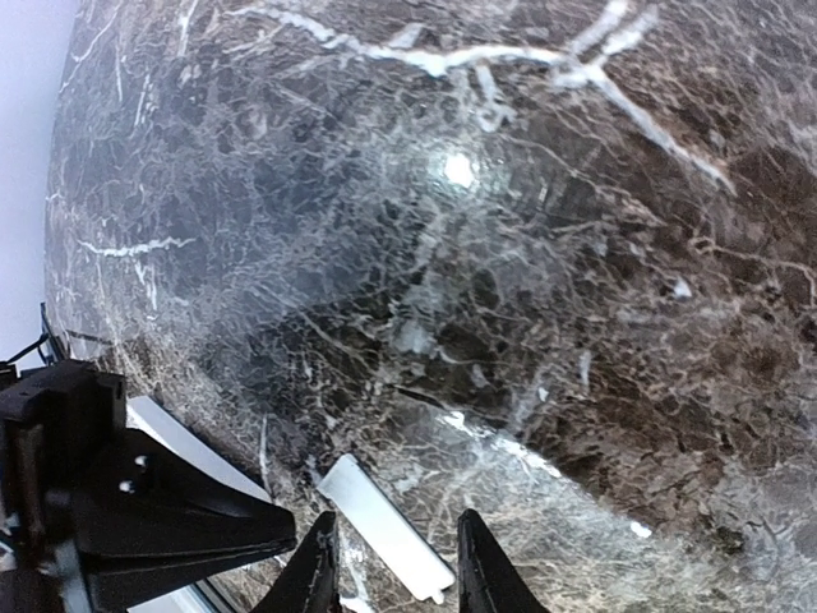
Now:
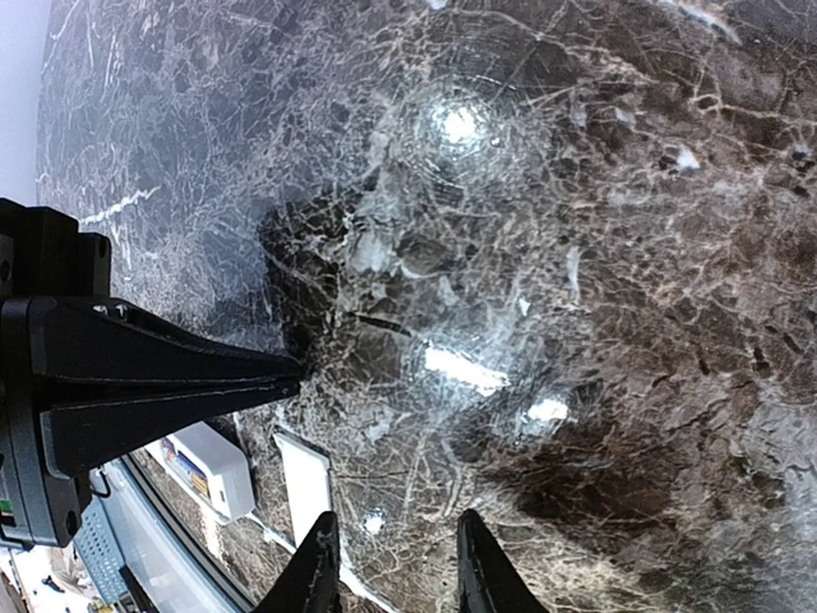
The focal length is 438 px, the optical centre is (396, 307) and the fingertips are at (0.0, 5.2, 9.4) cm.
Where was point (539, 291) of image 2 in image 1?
[556, 383]
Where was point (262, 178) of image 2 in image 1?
[309, 254]
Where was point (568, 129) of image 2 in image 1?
[591, 256]
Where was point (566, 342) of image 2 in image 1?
[574, 424]
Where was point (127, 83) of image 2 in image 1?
[161, 128]
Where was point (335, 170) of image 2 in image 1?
[383, 261]
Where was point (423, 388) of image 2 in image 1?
[451, 452]
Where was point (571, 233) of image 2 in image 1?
[585, 340]
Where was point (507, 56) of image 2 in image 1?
[546, 186]
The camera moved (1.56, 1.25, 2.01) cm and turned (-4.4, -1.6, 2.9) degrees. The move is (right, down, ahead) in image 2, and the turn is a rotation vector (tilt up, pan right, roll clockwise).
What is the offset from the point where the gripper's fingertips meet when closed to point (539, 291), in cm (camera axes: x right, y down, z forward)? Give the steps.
Same point in image 1: (556, 383)
Lens distortion: too large to triangulate
Depth: about 8.8 cm
Right of the camera = (x - centre x) * depth / focal length = (539 - 396) * 8.8 / 438 = 2.9 cm
Down from the camera = (y - centre y) * depth / focal length = (291 - 307) * 8.8 / 438 = -0.3 cm
Offset = (right, down, depth) - fingertips = (2.9, -0.3, 8.8) - (0.0, 5.2, 9.4) = (2.9, -5.5, -0.6) cm
Between the fingers? no
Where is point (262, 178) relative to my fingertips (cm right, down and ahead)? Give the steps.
Same point in image 1: (309, 254)
Lens distortion: too large to triangulate
Depth: about 13.5 cm
Right of the camera: about -4.4 cm
Down from the camera: about -4.3 cm
Offset = (right, down, depth) - fingertips = (-4.4, -4.3, 13.5) - (0.0, 5.2, 9.4) = (-4.4, -9.5, 4.1) cm
Between the fingers? no
